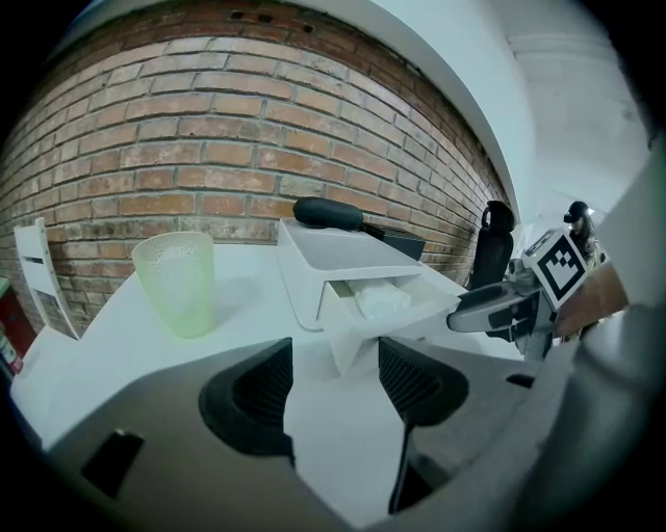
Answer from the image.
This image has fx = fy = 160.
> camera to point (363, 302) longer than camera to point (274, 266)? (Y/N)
N
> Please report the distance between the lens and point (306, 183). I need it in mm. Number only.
368
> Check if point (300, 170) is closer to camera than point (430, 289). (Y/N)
N
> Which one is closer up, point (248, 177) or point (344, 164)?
point (248, 177)
